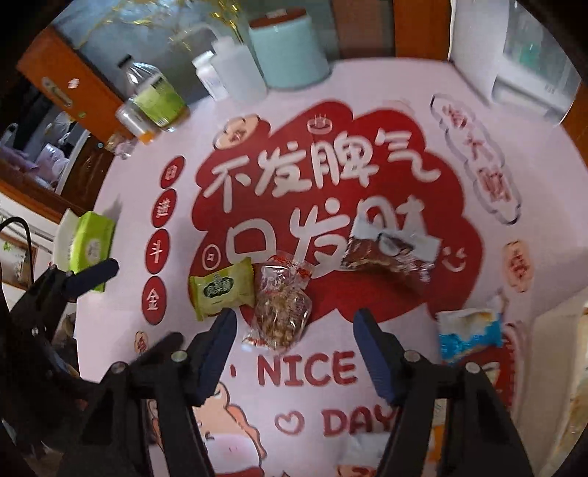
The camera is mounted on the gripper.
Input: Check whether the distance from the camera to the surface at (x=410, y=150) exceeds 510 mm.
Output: no
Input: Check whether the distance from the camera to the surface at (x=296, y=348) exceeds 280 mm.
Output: no
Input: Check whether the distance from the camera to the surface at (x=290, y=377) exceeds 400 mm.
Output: no
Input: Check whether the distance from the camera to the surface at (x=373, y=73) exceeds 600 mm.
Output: no
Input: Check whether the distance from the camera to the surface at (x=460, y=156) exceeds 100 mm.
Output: yes
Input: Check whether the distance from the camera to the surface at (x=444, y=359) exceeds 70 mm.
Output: yes
